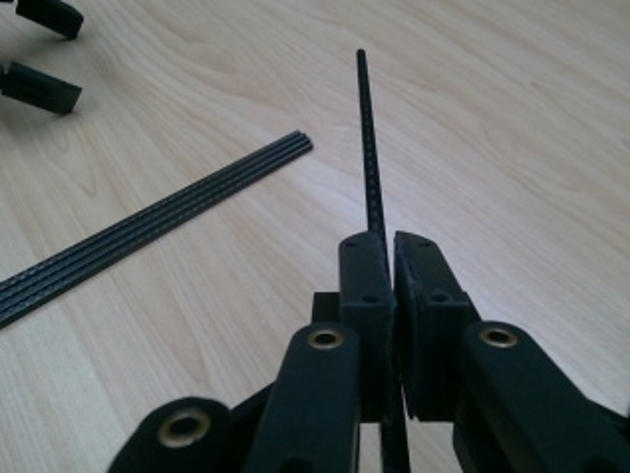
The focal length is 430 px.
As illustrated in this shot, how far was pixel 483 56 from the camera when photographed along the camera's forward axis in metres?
0.327

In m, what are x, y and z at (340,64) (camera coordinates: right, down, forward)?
(0.020, -0.131, 0.329)

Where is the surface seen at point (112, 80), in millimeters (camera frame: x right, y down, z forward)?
(-151, -117, 333)

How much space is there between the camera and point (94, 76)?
337 mm

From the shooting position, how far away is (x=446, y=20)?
355mm

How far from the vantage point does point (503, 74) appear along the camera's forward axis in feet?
1.031

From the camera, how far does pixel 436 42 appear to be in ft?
1.113

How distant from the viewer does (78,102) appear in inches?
12.65

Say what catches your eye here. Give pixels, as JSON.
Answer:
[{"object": "thin black rod", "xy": [370, 148]}]

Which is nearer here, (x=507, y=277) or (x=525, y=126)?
(x=507, y=277)

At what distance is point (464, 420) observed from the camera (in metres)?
0.073

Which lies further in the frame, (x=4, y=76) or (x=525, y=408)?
(x=4, y=76)

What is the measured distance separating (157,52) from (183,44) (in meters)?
0.021

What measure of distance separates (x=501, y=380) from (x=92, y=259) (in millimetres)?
234

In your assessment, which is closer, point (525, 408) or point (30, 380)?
point (525, 408)

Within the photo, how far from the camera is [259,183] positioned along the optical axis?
26.9 centimetres

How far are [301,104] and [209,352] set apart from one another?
7.17 inches

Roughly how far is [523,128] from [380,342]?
0.262 metres
